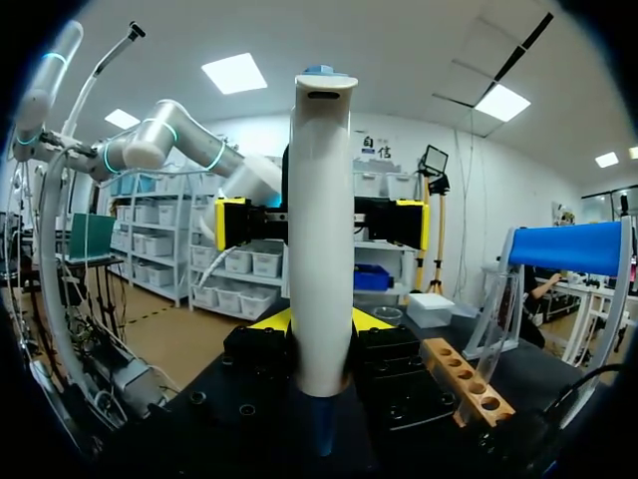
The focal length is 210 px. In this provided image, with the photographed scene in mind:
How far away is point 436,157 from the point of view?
1.587 m

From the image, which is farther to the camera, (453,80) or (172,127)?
(453,80)

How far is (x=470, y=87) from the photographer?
1402 millimetres

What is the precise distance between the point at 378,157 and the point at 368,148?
6.53 inches

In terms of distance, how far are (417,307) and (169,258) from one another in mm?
2780

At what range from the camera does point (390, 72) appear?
156.6cm

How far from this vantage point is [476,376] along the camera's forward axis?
142mm

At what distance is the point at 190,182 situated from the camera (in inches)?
84.80

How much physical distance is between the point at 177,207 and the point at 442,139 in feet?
11.249

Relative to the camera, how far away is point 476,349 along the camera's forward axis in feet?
0.961

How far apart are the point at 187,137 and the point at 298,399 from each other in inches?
25.53

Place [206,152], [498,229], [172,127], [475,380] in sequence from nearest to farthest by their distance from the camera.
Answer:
[475,380], [172,127], [206,152], [498,229]

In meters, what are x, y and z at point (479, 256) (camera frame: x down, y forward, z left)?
(0.305, 2.229, -2.089)

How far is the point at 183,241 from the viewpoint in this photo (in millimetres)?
2258

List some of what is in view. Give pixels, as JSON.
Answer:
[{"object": "upright pipette", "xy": [319, 230]}]

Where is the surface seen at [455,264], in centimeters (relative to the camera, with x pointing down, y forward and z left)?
(38.5, 224.1, -164.5)

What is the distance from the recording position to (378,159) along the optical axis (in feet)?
7.780

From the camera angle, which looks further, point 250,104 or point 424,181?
point 250,104
